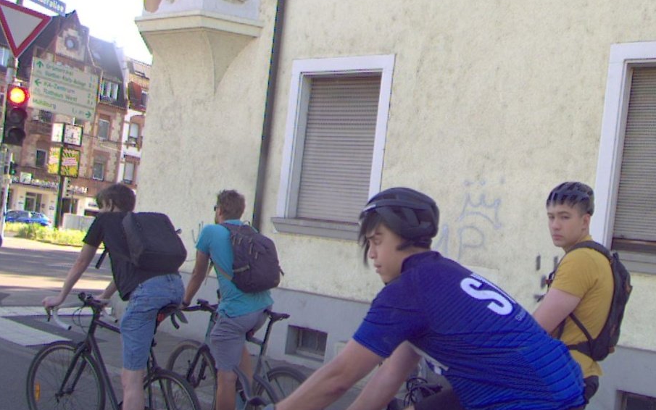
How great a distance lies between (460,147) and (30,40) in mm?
6787

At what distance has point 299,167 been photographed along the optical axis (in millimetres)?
9083

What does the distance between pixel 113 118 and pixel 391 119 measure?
211 feet

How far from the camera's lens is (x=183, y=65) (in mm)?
10286

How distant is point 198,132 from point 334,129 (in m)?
2.24

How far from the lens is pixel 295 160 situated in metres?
9.07

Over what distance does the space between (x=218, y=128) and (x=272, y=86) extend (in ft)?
3.73

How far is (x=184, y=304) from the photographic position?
14.9ft

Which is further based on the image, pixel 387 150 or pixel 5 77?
pixel 5 77

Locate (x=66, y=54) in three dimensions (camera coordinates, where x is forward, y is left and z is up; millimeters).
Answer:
(64771, 21735, 12031)

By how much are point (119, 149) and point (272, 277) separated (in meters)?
67.5

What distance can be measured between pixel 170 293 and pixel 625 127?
15.0 ft

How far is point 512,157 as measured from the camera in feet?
23.6

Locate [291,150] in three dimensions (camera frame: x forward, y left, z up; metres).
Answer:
(9.06, 0.42, 0.64)

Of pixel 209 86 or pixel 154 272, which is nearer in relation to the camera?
pixel 154 272

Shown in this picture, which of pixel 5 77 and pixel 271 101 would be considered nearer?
pixel 271 101

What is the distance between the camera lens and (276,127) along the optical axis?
30.3 feet

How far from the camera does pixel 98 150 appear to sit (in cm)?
6812

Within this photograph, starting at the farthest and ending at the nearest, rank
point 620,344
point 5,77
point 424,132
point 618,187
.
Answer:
point 5,77 > point 424,132 > point 618,187 > point 620,344

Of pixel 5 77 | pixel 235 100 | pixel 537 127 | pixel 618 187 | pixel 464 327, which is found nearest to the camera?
pixel 464 327

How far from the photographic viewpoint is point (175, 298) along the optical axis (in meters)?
4.52

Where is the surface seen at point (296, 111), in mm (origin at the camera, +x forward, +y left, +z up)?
(9080, 359, 1099)

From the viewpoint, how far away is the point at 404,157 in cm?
801
